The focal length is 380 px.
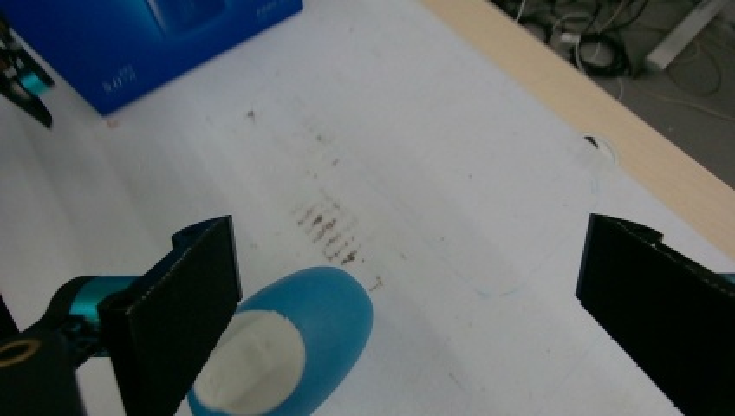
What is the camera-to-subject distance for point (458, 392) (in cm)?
29.3

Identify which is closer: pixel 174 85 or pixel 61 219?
pixel 61 219

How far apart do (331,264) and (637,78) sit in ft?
4.936

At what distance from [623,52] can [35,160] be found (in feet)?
5.581

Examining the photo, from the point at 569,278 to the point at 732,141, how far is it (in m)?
1.411

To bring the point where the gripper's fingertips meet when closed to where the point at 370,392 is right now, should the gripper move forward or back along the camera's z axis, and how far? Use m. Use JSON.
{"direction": "forward", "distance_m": 0.179}

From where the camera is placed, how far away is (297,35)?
0.426 metres

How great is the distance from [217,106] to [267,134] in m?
0.064

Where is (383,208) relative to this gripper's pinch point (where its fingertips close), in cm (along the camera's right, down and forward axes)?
(0.7, -0.5, 23.6)

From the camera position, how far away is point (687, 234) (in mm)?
347

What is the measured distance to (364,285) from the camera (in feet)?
1.057

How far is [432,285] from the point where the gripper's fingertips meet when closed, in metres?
0.225

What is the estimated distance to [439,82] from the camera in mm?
406

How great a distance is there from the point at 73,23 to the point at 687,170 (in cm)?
58.2

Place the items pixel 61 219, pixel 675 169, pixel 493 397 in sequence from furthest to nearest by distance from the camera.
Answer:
pixel 675 169 → pixel 61 219 → pixel 493 397

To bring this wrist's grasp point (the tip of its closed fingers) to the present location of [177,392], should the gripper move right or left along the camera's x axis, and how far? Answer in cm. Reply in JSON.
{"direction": "left", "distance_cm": 4.4}

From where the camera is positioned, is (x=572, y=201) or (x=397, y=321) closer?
(x=397, y=321)

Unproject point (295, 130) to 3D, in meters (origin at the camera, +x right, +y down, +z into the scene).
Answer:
(-0.072, -0.077, 0.378)

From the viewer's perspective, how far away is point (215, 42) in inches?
15.52

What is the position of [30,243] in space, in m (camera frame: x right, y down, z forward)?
(-0.294, 0.032, 0.326)

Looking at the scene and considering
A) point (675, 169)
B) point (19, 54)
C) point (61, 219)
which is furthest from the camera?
point (675, 169)

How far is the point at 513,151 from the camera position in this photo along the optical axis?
376 mm

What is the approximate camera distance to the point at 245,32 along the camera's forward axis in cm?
40.9

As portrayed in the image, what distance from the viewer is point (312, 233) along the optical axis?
0.338 m

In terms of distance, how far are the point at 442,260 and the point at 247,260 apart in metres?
0.171

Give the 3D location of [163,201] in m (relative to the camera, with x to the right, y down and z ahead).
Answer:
(-0.187, -0.005, 0.345)
